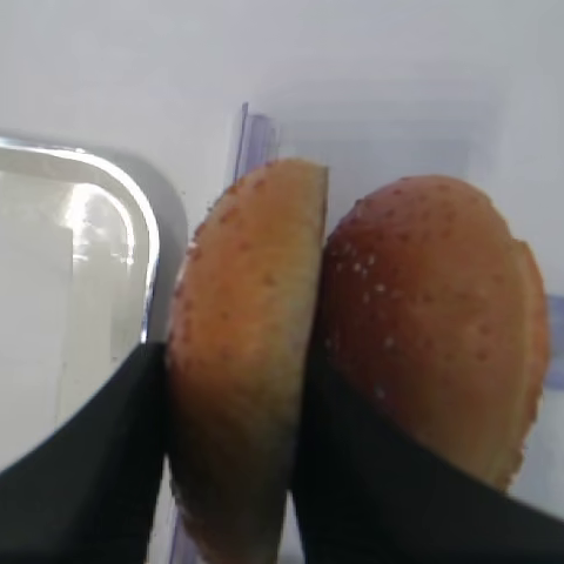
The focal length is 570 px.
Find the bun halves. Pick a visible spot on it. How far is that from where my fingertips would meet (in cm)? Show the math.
Where the fingertips would meet: pixel (224, 381), depth ≈ 12.2 cm
Bun halves: pixel (354, 341), depth ≈ 12.8 cm
Ahead = object depth − fingertip depth = 12.8 − 12.2 = 0.6 cm
Right of the fingertips ≈ 2.9 cm
Down from the fingertips ≈ -0.8 cm
Straight-line distance = √(ahead² + right² + down²) = √(0.6² + 2.9² + (-0.8)²) = 3.1 cm
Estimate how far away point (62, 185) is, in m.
0.201
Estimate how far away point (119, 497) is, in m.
0.074
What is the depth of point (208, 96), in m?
0.199
